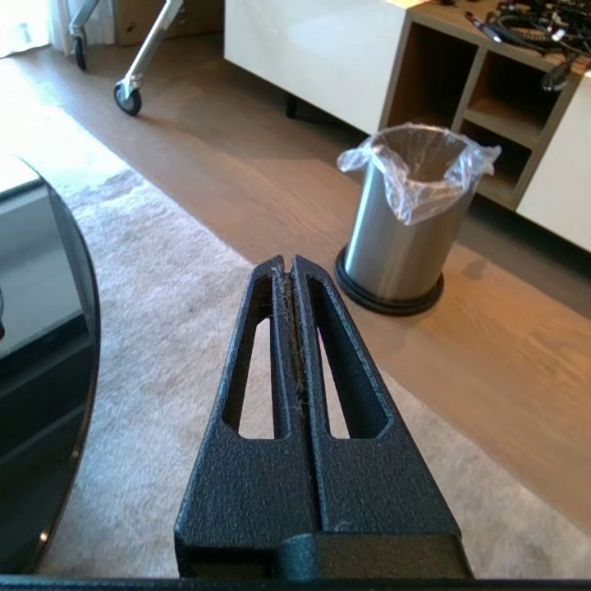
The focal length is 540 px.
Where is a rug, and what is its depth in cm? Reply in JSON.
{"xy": [170, 272], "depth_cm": 115.0}
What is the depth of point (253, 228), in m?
1.271
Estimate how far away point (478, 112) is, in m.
1.105
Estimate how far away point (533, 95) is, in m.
1.137
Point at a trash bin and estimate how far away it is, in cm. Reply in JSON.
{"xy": [425, 165], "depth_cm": 102.5}
